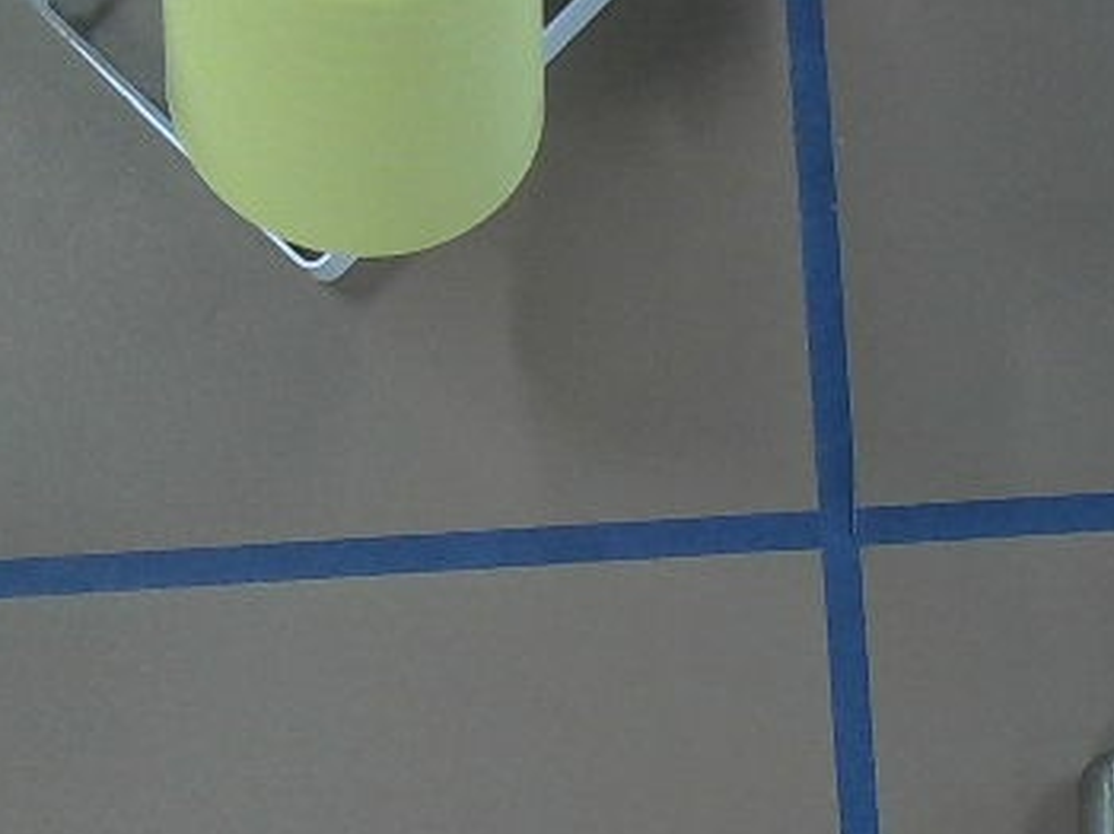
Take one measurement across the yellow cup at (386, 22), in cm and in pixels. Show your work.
True span: about 6.4 cm
Edges: (167, 22), (539, 22)
Apparent span = 539 - 167 = 372 px
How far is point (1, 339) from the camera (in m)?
0.382
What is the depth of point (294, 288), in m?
0.383
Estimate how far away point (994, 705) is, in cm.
37.6
